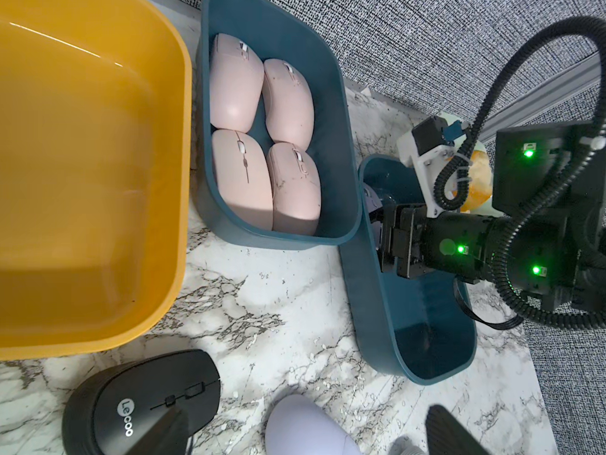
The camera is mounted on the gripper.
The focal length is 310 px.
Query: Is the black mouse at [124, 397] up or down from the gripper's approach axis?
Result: Down
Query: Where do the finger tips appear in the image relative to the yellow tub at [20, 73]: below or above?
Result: Below
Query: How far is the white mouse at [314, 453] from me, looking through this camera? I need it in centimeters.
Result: 24.8 centimetres
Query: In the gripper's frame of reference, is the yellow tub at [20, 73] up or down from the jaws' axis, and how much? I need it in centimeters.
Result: Up 9.1 centimetres
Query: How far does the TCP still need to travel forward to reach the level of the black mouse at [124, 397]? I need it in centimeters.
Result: 6.7 centimetres
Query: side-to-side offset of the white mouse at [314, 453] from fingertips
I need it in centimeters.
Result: Right 1.1 centimetres
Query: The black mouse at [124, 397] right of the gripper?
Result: No
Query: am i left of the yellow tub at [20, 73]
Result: No
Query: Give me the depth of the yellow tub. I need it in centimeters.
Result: 22.3 centimetres
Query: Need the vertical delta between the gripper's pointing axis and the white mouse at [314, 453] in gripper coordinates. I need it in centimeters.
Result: Down 16.4 centimetres
